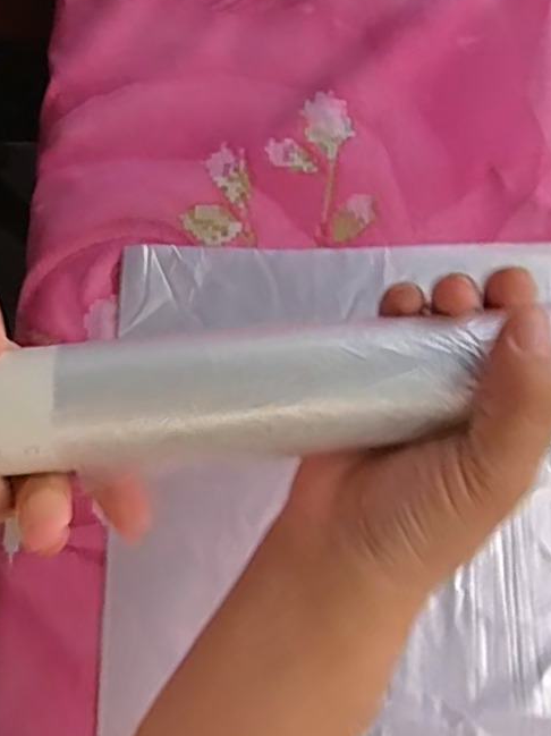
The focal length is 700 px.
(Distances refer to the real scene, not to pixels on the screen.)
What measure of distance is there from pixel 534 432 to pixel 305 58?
0.28 meters

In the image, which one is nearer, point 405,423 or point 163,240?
point 405,423

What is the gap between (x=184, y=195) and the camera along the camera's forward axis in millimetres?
367

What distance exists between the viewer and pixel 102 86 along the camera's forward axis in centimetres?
38.4

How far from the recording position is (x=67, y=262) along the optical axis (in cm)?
36.4

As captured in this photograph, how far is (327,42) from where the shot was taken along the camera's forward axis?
1.277ft

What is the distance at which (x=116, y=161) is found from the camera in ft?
1.23

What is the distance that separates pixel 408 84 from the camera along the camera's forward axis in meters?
0.38

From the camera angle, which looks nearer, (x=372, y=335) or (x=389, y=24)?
(x=372, y=335)

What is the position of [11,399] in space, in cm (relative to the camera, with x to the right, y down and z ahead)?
(-7.8, 0.9, 20.7)

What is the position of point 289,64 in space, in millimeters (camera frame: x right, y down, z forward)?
(8, -172, 385)

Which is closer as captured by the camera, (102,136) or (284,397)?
(284,397)

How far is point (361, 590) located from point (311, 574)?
0.056 ft

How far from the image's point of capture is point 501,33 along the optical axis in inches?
15.44

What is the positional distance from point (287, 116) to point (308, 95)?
18 mm

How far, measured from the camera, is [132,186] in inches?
14.54

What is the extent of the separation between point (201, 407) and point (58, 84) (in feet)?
0.87

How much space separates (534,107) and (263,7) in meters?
0.17

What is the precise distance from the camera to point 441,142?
0.38 meters

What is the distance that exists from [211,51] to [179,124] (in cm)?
5.1

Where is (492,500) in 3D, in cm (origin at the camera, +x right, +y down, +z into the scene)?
(6.0, 3.7, 20.0)
